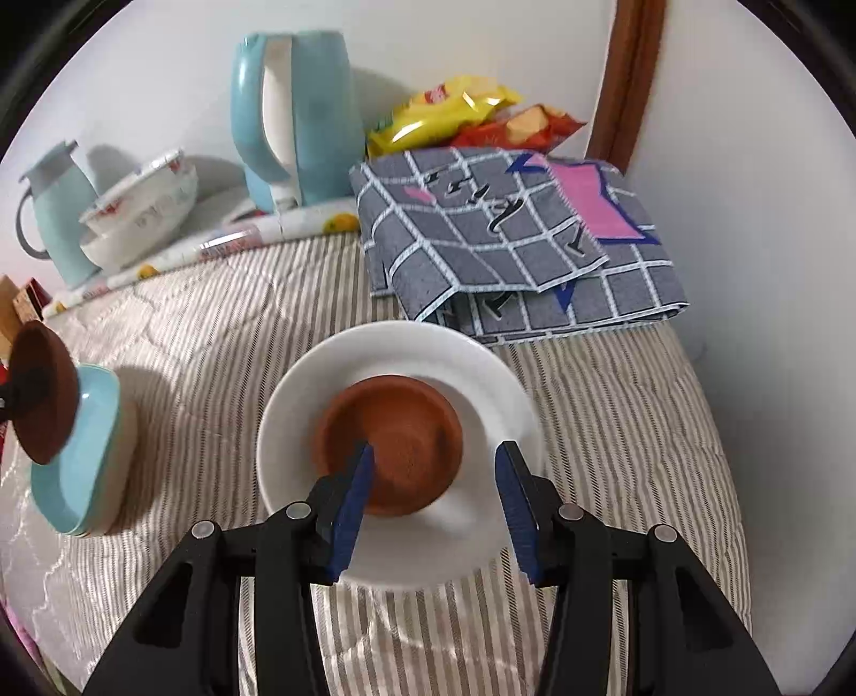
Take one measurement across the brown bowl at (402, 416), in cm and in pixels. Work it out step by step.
Real size ~ 6.9 cm
Edges: (336, 397), (446, 488)
Size in pixels = sqrt((446 - 336)**2 + (488 - 397)**2) = 143 px
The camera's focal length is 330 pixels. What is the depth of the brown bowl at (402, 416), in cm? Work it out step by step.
Distance from the camera = focal length * real size / size in pixels = 330 * 6.9 / 143 = 15.9 cm
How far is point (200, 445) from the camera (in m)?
0.179
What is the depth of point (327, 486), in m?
0.088
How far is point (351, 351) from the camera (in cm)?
15.9
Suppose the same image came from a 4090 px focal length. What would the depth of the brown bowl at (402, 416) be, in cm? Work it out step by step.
Distance from the camera = focal length * real size / size in pixels = 4090 * 6.9 / 143 = 197.3 cm
